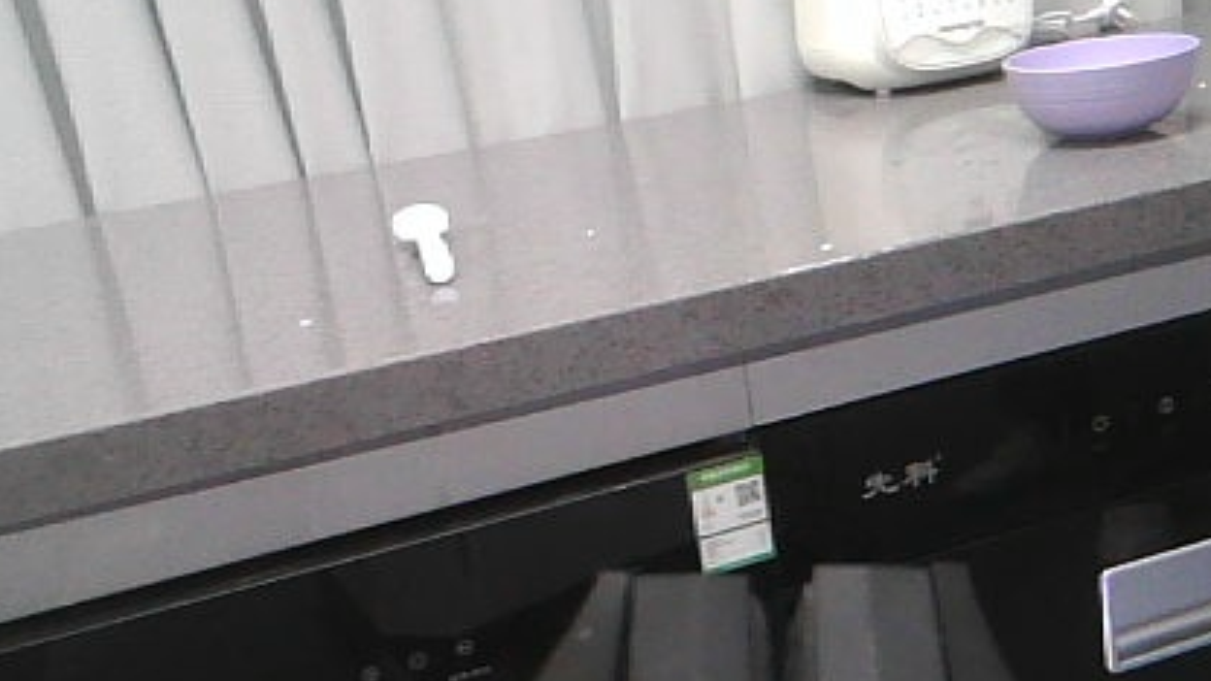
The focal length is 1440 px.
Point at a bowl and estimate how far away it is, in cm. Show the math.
Pixel: (1093, 88)
Opposite edges: (1015, 97), (1191, 76)
Span in the image = sqrt((1191 - 1015)^2 + (97 - 76)^2) = 177 px
Real span ≈ 11.8 cm
Depth = focal length * real span / span in the image = 1440 * 11.8 / 177 = 96.0 cm
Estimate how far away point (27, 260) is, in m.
1.130
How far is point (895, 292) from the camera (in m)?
0.828
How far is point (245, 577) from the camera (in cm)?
74.9
